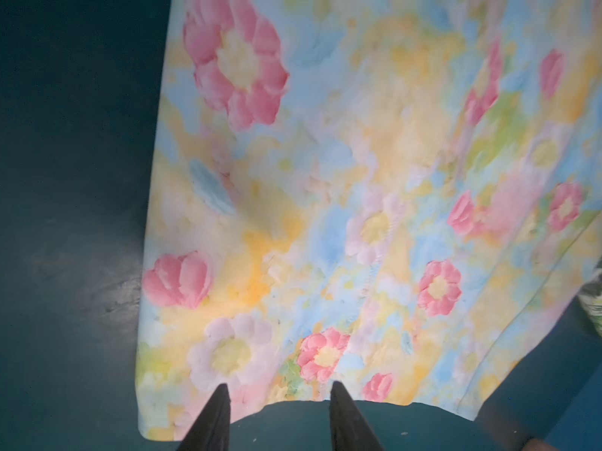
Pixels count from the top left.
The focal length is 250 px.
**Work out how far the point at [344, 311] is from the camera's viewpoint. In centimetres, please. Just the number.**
17.9

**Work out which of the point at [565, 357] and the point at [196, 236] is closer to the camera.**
point at [196, 236]

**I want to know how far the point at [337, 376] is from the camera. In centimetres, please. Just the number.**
19.6

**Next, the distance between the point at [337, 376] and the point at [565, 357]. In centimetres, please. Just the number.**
48.4

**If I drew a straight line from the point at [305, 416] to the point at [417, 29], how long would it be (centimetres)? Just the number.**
26.0

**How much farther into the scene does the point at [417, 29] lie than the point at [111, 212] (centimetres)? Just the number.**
2.8

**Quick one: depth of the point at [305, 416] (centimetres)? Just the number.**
20.7

